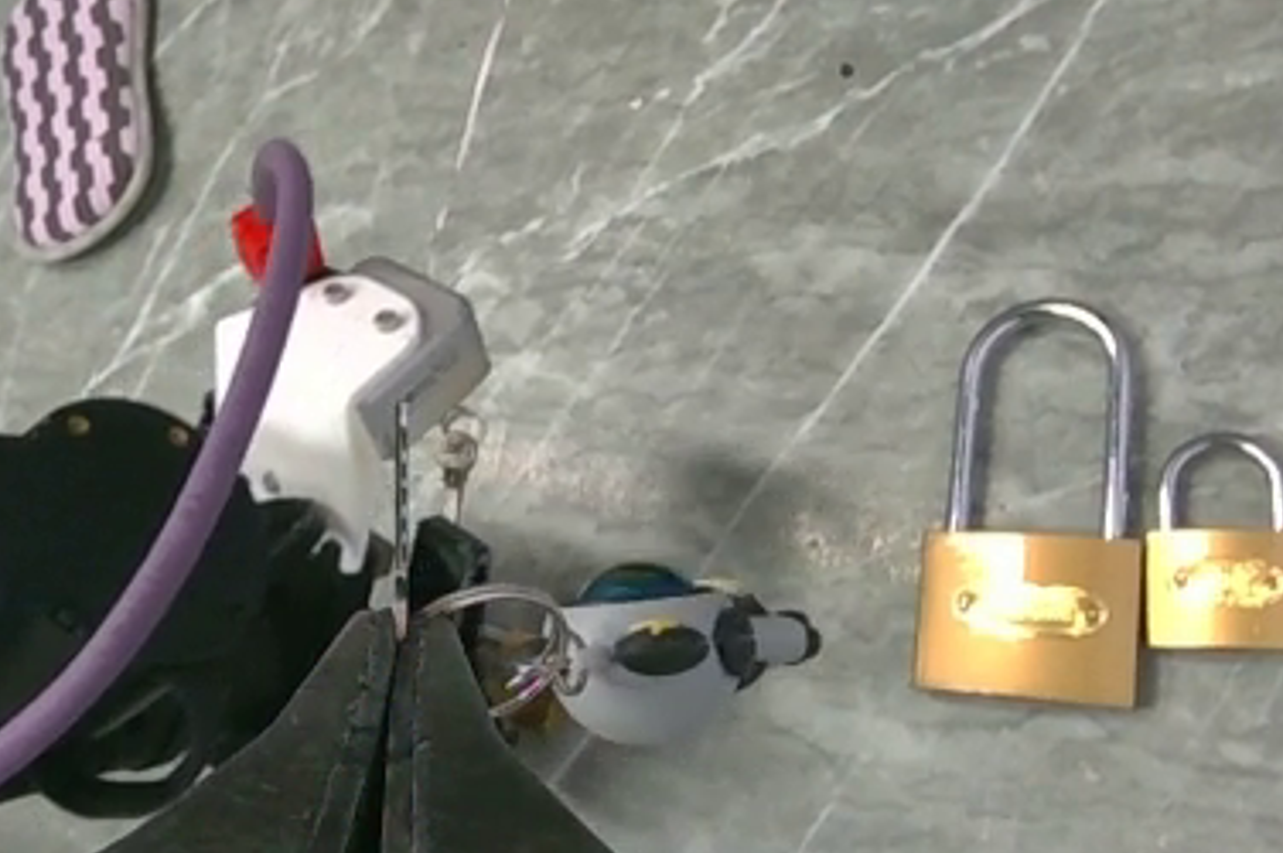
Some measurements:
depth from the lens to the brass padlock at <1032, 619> Roughly 36.0 centimeters from the viewpoint.
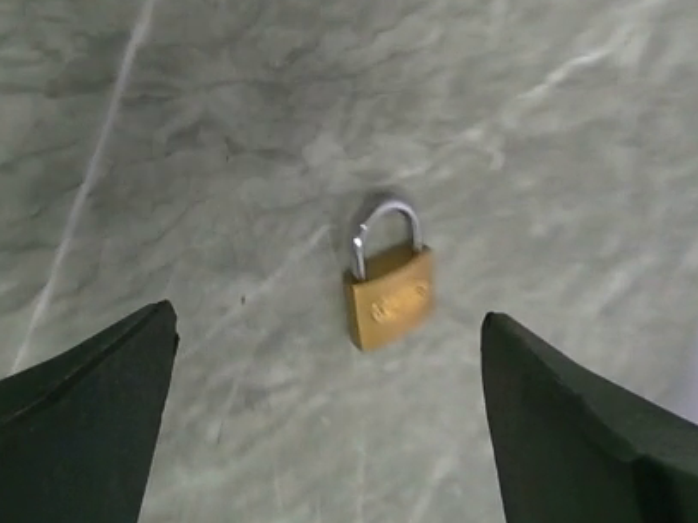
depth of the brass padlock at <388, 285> Roughly 24.8 centimeters from the viewpoint.
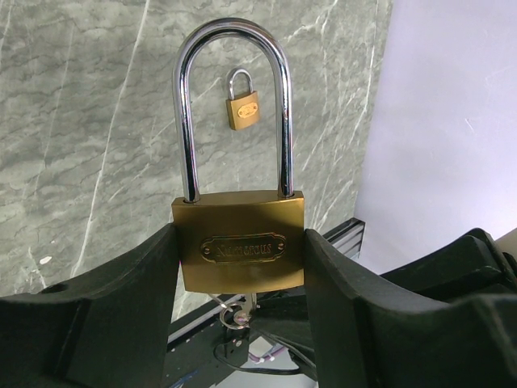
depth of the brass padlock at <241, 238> Roughly 13.5 centimeters from the viewpoint.
